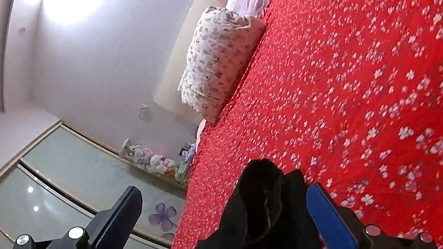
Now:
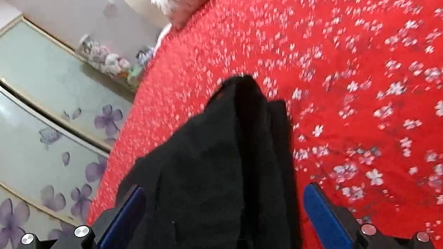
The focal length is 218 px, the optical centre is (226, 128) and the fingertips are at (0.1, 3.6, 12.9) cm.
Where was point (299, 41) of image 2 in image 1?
[310, 117]
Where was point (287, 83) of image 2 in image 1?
[306, 154]
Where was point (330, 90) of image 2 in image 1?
[333, 151]
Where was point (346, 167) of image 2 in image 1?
[348, 200]
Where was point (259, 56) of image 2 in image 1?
[285, 137]
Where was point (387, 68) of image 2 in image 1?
[365, 119]
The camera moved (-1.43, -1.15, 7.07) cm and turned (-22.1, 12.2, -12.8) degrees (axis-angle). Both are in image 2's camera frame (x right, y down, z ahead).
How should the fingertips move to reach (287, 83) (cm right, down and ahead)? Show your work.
Match in image 1: (306, 154)
Lens distortion: too large to triangulate
Depth by eye ≈ 21.2 cm
Right of the camera ≈ 6.2 cm
Down from the camera ≈ -4.6 cm
Offset = (right, down, depth) - fingertips = (6.2, -4.6, 21.2) - (0.1, 3.6, 12.9) = (6.1, -8.2, 8.3) cm
Would the fingertips close on that exact spot? no
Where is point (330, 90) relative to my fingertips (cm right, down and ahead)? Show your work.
Match in image 1: (333, 151)
Lens distortion: large, but it has little effect on this depth
With the camera's turn undone = (333, 151) rotated by (22.1, -12.2, 12.8) degrees = (283, 84)
Parallax in x = 283 - 330 = -47 px
Pixels from centre = 283 - 226 = 57 px
Depth = (focal length * move right - pixels from centre * move ahead) / parallax = (218 * (-1.43) - 57 * 7.07) / (-47) = (-311.74 - 402.99) / (-47) = -714.73 / (-47) = 15.2 cm
Right of the camera ≈ 8.0 cm
Down from the camera ≈ -2.9 cm
Offset = (right, down, depth) - fingertips = (8.0, -2.9, 15.2) - (0.1, 3.6, 12.9) = (7.9, -6.5, 2.3) cm
Would the fingertips close on that exact spot? no
